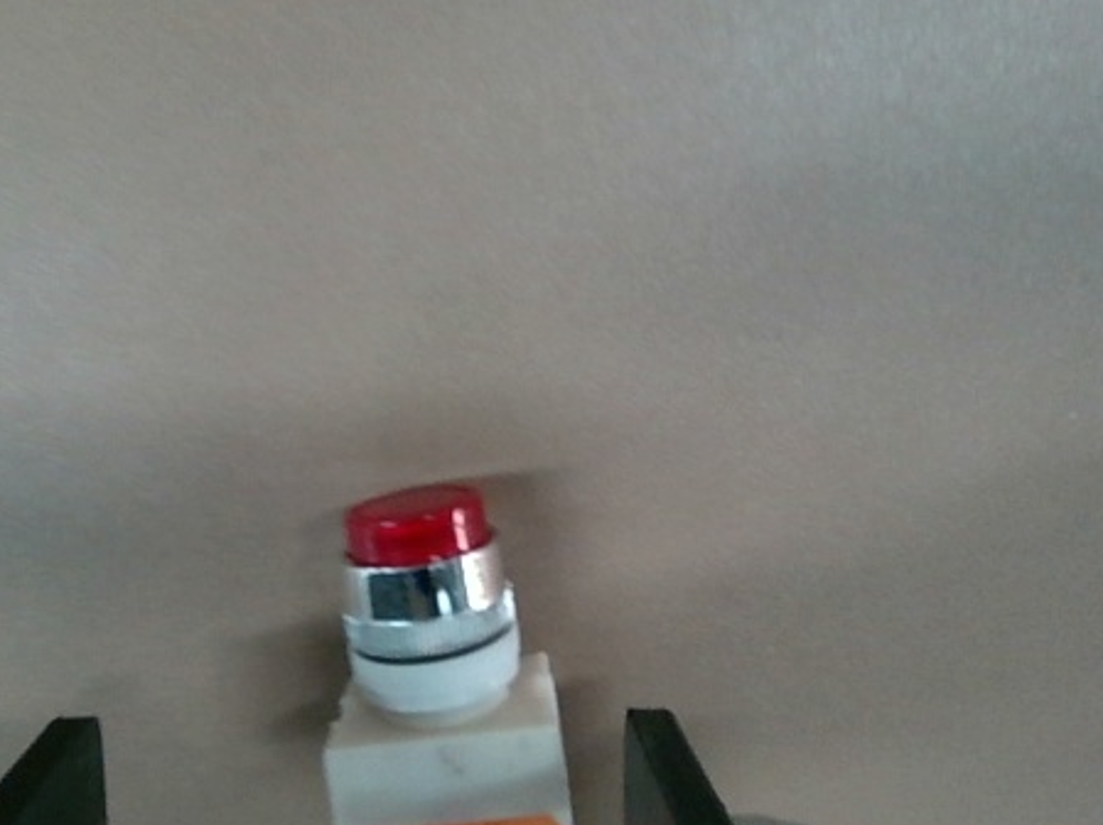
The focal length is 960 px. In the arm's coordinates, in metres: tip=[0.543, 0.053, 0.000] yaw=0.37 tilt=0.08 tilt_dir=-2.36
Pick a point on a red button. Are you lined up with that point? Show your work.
Red button: at (411, 529)
Where the gripper would land: (367, 741)
Offset right in the picture ≈ 0.008 m
Offset up in the picture ≈ 0.038 m
Picture right, in the arm's axes = (cos(yaw), sin(yaw)) = (cos(0.37), sin(0.37)) = (0.932, 0.362)
Picture up, in the arm's axes = (-sin(yaw), cos(yaw)) = (-0.362, 0.932)
Move = offset right × picture right + offset up × picture up = 0.008 × (0.932, 0.362) + 0.038 × (-0.362, 0.932) = (-0.006, 0.038) m
Target = tip + move = (0.543, 0.053) + (-0.006, 0.038) = (0.537, 0.091) m
Length of the move = √((-0.006)² + 0.038²) = 0.038 m
Lined up (within 0.02 m)? 0.038 ≥ 0.02, so no
